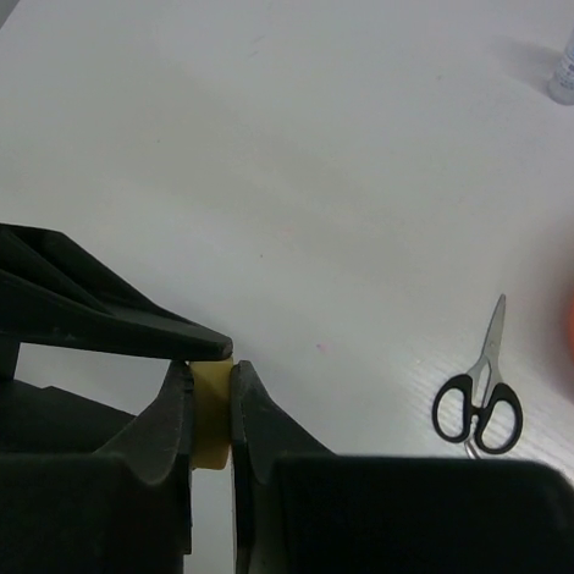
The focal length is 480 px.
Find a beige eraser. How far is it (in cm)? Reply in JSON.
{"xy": [211, 375], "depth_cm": 13.2}
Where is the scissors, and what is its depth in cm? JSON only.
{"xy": [500, 391], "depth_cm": 34.4}
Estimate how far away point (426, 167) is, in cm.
39.8
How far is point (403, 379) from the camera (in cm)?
37.2
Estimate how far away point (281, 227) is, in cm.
43.3
